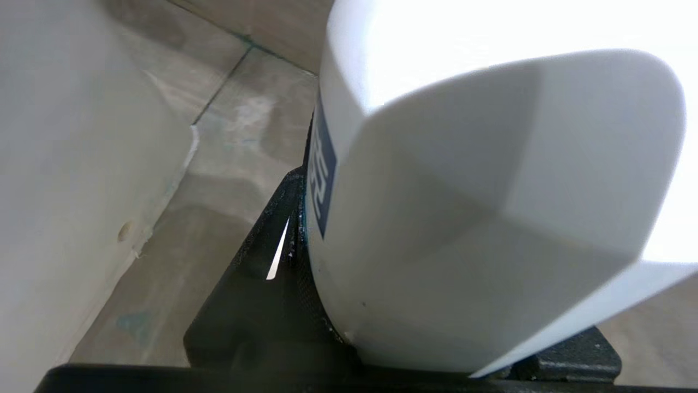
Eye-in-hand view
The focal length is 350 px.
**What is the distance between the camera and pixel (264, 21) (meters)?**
Around 0.392 m

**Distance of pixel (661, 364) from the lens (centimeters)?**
Around 39.1 cm

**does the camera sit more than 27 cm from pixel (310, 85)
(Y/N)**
Y

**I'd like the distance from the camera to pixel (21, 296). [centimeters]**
Around 18.0 cm

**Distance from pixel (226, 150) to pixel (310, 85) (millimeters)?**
Around 145 mm

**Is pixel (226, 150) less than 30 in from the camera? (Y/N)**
Y

